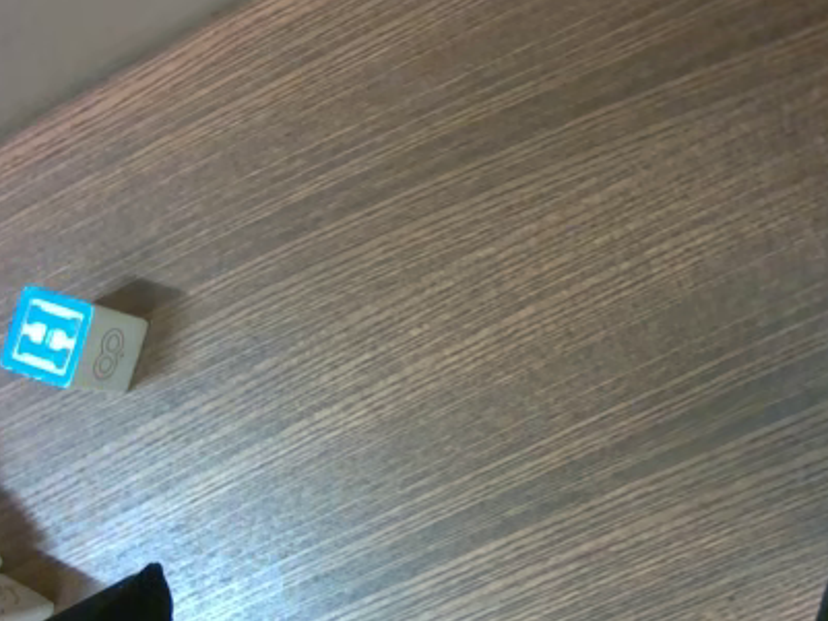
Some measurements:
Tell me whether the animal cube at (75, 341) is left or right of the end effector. Left.
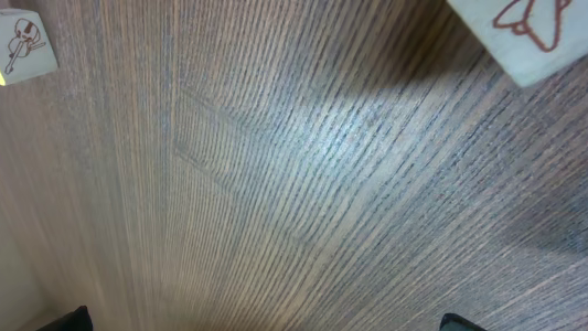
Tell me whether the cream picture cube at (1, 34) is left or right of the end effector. Left.
